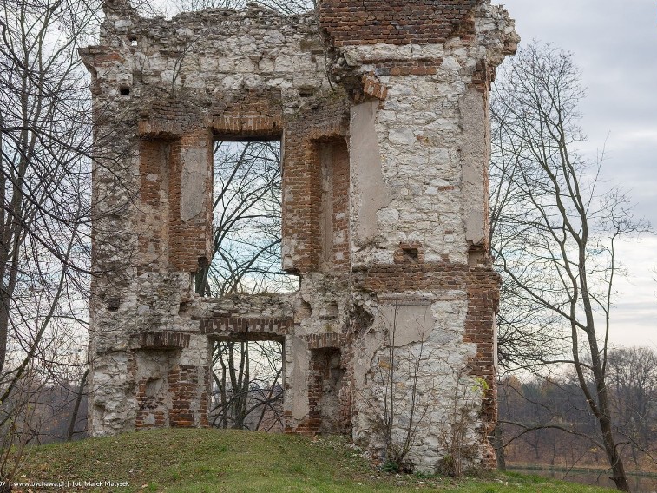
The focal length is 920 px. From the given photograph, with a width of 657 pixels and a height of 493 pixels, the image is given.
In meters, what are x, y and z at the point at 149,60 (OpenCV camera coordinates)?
(-2.91, -3.03, 15.00)

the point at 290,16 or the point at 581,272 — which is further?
the point at 581,272

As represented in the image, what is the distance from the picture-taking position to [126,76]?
14.9 meters

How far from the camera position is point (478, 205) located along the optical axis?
12.0 meters

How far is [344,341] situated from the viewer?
13740mm

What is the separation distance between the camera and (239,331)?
1442 centimetres

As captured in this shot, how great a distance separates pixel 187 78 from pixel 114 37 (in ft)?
4.37

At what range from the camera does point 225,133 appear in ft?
49.4

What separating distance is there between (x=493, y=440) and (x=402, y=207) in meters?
9.79

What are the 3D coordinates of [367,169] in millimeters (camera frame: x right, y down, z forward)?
(518, -1019, 12267)

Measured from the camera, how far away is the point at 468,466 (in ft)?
37.5

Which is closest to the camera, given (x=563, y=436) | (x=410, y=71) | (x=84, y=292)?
(x=84, y=292)

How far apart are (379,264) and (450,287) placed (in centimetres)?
94

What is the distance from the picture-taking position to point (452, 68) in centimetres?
1227

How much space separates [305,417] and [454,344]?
3.45 m

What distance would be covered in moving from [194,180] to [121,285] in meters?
2.00

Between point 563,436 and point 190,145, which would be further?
point 563,436

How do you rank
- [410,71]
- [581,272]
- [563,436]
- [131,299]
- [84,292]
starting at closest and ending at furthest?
[84,292] → [410,71] → [131,299] → [581,272] → [563,436]

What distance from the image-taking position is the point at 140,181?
1457 cm

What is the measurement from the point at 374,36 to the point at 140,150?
4564 millimetres

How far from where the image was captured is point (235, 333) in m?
14.5

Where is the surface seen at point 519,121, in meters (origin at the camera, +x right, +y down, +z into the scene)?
(4.13, -2.71, 20.04)
